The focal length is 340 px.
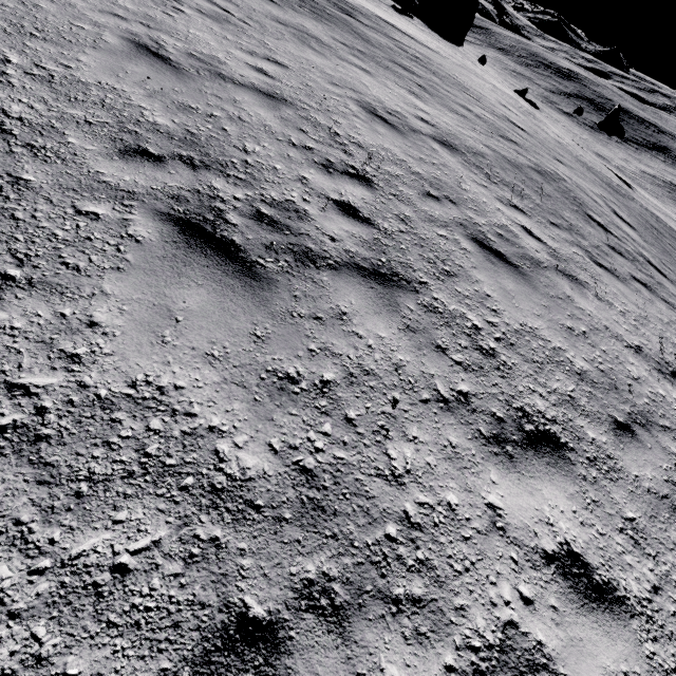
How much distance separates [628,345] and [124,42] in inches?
339

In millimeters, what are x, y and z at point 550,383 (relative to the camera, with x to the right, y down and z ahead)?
(2307, 498, 3664)

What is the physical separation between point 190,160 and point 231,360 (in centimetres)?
262

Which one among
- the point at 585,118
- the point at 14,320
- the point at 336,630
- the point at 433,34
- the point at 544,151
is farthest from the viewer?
the point at 585,118

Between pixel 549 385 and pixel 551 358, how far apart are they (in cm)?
49

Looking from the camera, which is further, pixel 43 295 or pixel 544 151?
pixel 544 151

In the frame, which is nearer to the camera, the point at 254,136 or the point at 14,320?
the point at 14,320

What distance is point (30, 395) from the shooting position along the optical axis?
187 cm

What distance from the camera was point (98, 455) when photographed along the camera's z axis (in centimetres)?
181

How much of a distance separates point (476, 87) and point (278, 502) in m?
20.2

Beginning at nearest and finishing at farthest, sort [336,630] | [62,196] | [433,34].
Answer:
[336,630] < [62,196] < [433,34]

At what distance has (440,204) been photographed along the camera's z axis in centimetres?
552

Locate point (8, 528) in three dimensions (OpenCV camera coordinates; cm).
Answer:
(-149, 86, 153)

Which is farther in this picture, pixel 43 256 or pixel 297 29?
pixel 297 29

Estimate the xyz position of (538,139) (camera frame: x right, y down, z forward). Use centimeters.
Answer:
(818, -810, 1382)

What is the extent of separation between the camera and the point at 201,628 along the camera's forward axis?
1543mm

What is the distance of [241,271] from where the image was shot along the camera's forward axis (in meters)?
2.98

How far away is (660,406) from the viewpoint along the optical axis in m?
4.28

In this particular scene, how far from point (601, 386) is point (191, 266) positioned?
4676 mm

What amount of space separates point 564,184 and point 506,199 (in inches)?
190

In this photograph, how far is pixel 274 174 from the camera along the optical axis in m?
4.14

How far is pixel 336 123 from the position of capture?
5949 mm

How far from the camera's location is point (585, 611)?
222 cm
